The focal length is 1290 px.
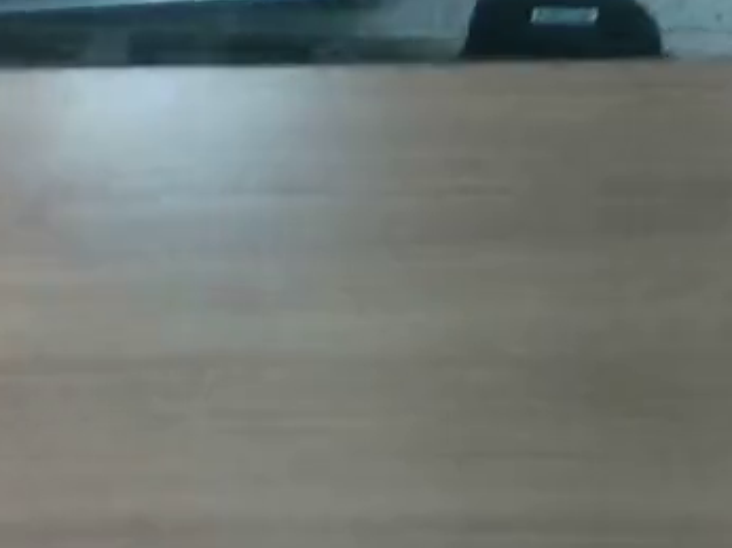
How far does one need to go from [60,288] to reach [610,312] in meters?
0.258

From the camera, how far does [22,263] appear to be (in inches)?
23.92

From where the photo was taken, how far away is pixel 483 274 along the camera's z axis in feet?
1.980

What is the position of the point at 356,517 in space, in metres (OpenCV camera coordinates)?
(-0.005, 0.118, 0.620)

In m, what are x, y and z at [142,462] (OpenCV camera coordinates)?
(-0.107, 0.090, 0.619)

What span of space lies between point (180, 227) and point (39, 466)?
0.441ft

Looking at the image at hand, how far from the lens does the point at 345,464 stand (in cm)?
61.7

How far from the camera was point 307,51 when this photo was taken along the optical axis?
4.157 feet

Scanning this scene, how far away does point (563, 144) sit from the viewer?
0.595 meters

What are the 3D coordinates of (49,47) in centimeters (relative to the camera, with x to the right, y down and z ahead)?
(-30.1, -21.6, 125.5)

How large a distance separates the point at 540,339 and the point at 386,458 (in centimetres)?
9.3

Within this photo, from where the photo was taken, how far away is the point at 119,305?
2.000 feet

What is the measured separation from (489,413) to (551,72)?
16.2 centimetres

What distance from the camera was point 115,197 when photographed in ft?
1.977

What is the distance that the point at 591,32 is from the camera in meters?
0.873

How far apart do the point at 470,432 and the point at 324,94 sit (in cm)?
17.4

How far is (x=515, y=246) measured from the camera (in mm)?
602

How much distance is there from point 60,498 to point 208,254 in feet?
0.454
